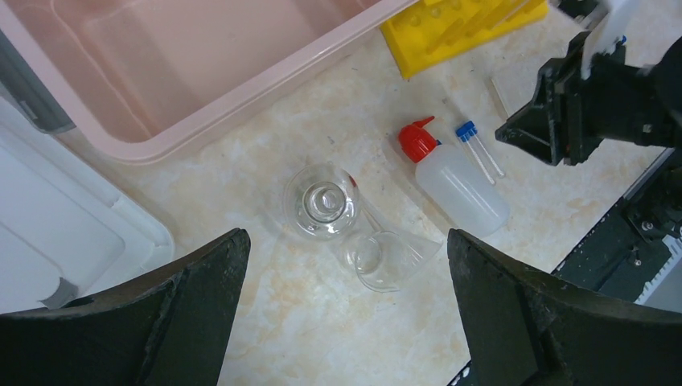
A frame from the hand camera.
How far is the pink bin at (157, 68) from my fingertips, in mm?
Something like 321mm.
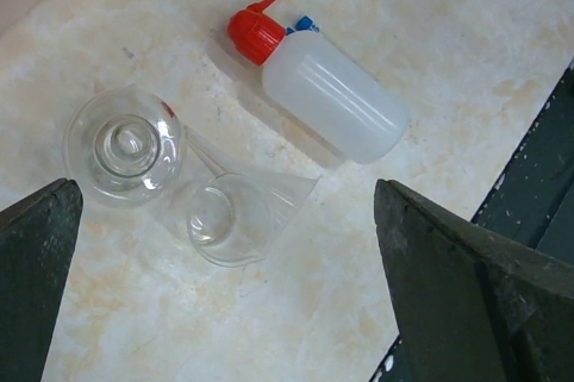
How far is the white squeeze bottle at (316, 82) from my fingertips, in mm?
Something like 235mm.
